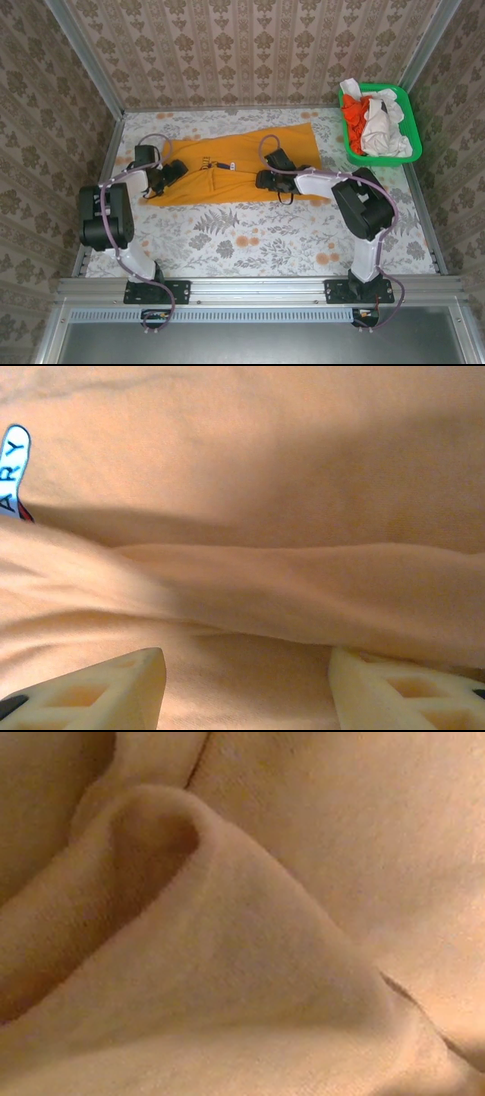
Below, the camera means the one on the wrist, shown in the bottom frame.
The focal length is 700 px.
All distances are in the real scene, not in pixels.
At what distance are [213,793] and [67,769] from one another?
0.92 inches

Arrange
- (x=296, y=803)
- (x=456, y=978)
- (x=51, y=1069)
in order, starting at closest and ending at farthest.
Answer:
1. (x=51, y=1069)
2. (x=296, y=803)
3. (x=456, y=978)

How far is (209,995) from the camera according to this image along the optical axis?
0.09m

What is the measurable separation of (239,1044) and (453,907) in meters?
0.05

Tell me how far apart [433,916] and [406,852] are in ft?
0.04

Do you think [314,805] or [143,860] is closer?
[143,860]

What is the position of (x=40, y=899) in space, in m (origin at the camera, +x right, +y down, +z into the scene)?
(-0.025, -0.002, 0.084)

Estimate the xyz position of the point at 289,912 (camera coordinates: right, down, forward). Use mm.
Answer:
(6, 0, 94)

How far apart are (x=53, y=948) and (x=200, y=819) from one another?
24 millimetres

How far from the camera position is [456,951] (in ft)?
0.42

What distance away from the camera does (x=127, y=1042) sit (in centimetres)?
8.9

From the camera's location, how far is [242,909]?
0.295 feet

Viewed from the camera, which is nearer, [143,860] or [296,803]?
[143,860]

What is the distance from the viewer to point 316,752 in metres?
0.11

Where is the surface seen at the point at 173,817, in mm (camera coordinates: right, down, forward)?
(-9, -12, 87)

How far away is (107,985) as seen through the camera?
8.4cm

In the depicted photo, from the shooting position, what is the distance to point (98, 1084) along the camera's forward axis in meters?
0.09

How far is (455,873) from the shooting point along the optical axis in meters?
0.12

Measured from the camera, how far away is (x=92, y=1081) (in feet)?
0.28

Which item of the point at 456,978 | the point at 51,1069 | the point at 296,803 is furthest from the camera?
the point at 456,978

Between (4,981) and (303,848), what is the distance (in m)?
0.05

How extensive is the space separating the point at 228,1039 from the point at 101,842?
0.03 metres

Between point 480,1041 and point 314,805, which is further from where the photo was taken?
point 480,1041
